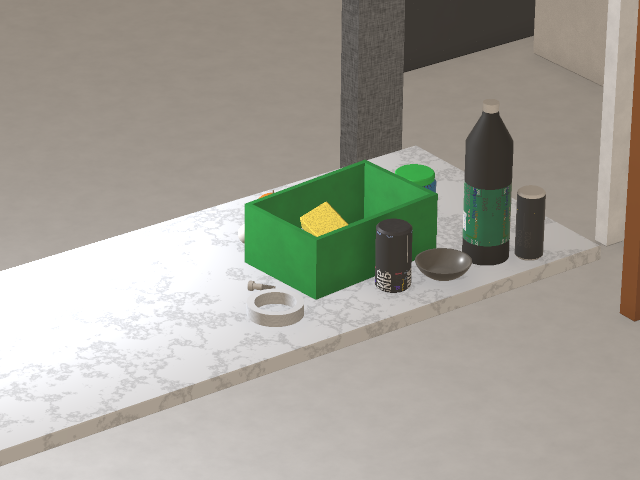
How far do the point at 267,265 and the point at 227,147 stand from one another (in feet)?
7.67

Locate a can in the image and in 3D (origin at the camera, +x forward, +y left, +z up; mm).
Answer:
(530, 222), at (5286, -388, 32)

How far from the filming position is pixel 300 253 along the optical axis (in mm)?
5171

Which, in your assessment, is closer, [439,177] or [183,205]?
[439,177]

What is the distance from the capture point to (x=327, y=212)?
5.25 metres

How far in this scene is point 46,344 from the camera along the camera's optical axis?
5.02 metres

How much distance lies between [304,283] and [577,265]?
1.774ft

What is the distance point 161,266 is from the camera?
5.29 meters

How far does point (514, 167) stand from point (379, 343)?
1041 mm

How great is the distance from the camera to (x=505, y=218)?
5.28 m

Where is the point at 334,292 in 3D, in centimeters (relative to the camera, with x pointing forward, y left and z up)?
(520.3, -2.6, -9.5)

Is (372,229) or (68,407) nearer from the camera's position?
(68,407)

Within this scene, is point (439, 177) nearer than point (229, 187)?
Yes

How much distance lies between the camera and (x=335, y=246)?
5.16 meters

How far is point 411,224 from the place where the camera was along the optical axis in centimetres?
528.2

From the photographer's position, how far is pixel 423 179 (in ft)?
17.75

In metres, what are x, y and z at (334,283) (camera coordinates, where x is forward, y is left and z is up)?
(5.195, -0.026, -0.079)

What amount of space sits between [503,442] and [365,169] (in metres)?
1.01
